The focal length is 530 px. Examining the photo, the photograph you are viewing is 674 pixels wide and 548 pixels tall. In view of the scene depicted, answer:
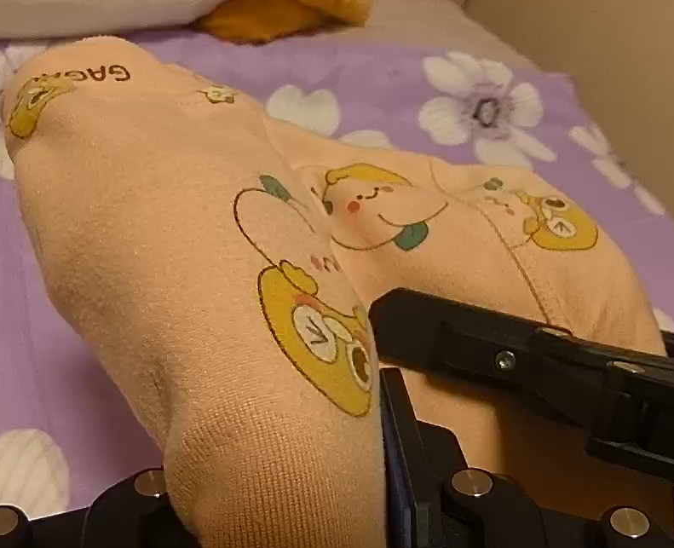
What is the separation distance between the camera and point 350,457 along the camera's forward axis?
0.239ft

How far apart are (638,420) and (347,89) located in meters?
0.50

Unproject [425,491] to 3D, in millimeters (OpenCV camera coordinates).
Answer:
(14, 34, 78)

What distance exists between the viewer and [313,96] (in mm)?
527

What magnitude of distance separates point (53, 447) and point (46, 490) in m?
0.02

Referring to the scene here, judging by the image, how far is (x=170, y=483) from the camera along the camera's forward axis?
7.3 cm

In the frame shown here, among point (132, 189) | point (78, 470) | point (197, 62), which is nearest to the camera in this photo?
point (132, 189)

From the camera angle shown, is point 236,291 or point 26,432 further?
point 26,432

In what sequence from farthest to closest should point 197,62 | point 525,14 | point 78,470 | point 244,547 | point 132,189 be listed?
point 525,14 > point 197,62 > point 78,470 > point 132,189 > point 244,547

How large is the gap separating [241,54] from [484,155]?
0.29 metres

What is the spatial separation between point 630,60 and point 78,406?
1.29m

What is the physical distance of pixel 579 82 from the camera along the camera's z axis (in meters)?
1.19

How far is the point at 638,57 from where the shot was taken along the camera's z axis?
101.4 cm

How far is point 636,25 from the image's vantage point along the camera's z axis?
0.99 metres

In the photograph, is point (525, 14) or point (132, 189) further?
point (525, 14)

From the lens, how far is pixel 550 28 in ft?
3.98

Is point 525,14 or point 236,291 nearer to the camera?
point 236,291

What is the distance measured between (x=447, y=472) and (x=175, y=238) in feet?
0.19

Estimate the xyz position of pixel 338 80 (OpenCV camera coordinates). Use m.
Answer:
(0.003, -0.208, 0.540)

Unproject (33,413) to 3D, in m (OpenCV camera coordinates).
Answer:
(-0.152, 0.072, 0.227)

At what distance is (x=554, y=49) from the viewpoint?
1227 mm

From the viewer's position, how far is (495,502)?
74mm
